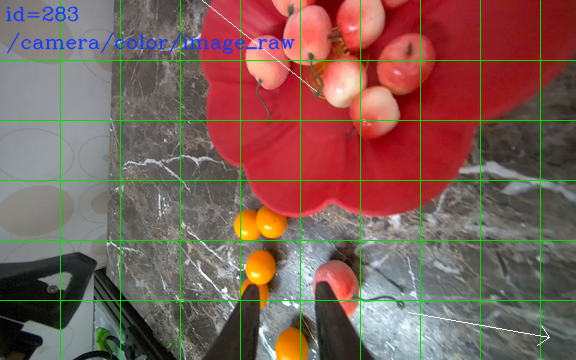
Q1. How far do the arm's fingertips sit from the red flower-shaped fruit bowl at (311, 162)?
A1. 0.115 m

